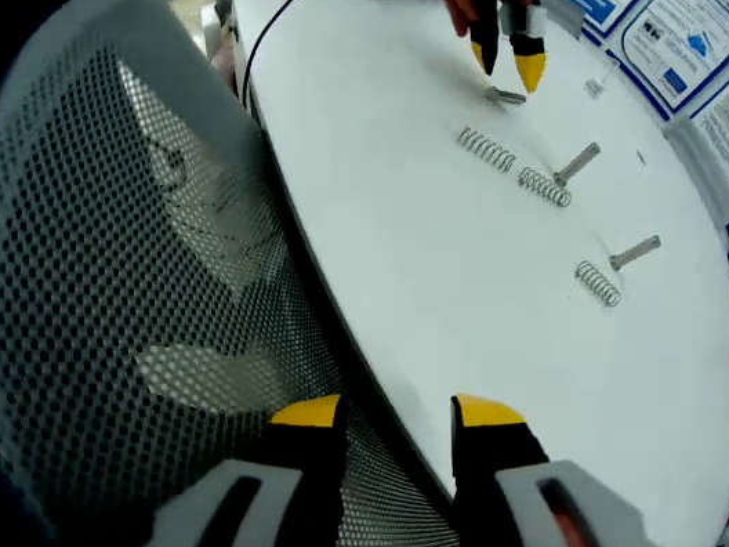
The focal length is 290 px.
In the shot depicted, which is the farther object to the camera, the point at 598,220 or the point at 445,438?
the point at 598,220

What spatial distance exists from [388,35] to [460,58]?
9.6 centimetres

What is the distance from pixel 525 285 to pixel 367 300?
112 millimetres

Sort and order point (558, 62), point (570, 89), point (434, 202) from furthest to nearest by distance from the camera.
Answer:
point (558, 62) → point (570, 89) → point (434, 202)

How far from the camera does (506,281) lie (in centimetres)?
18.0

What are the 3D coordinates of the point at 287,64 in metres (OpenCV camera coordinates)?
(-0.080, -0.197, 0.220)

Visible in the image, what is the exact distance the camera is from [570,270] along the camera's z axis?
0.19 m

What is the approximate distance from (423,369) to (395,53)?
31.3 centimetres

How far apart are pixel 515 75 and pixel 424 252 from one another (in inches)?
13.23

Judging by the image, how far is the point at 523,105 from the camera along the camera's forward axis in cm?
26.7

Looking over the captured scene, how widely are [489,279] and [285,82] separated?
234 mm

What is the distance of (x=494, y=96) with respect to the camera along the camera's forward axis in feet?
0.83

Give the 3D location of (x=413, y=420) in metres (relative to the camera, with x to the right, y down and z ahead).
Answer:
(0.025, 0.080, 0.142)

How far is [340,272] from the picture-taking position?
16.4cm

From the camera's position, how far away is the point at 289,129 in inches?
7.58

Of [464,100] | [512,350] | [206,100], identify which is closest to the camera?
[206,100]

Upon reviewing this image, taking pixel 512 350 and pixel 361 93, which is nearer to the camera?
pixel 512 350

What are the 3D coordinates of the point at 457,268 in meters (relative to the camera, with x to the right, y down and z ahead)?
(0.059, -0.003, 0.177)

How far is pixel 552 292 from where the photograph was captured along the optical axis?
184mm

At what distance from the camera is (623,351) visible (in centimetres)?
17.7

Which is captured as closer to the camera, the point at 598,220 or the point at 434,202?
the point at 434,202

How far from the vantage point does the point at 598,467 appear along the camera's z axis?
136 millimetres
